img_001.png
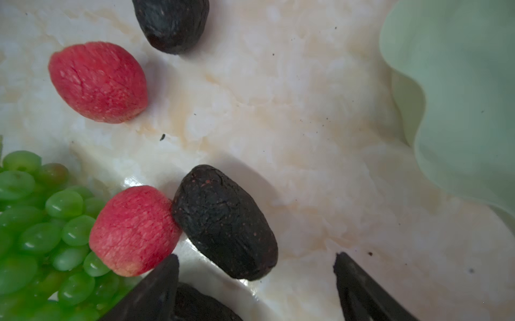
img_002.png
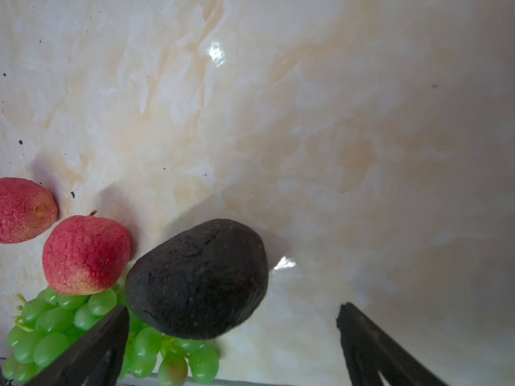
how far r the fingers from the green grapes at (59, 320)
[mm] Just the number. 146
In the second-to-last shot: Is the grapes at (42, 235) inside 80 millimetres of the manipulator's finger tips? No.
